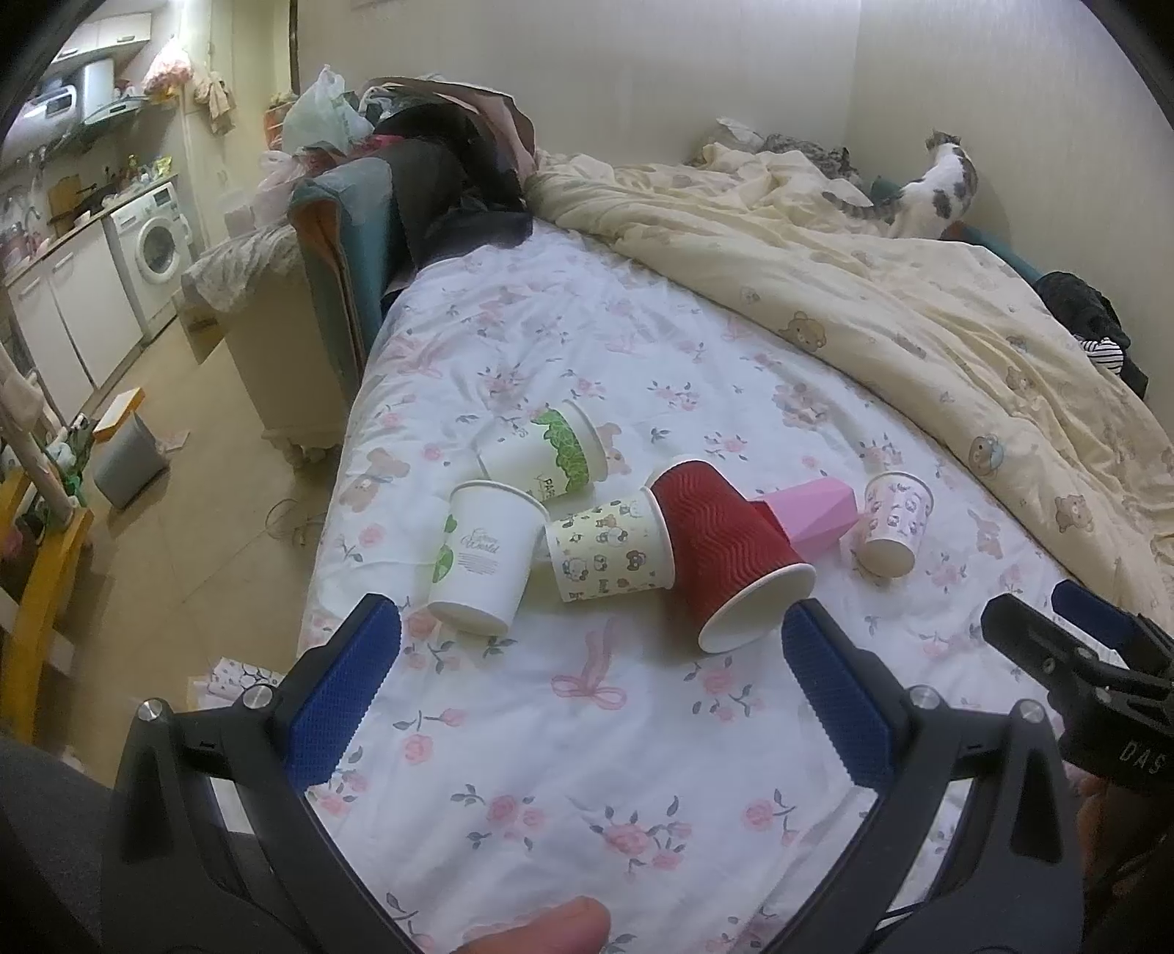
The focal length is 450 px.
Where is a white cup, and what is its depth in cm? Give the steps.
Location: (495, 525)
Edges: (442, 543), (529, 572)
Size in the image = sqrt((529 - 442)^2 + (572 - 543)^2) = 92 px
Real size ≈ 5.5 cm
Depth = focal length * real size / size in the image = 450 * 5.5 / 92 = 26.9 cm
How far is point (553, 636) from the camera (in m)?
0.276
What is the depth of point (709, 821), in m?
0.194
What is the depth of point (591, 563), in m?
0.264
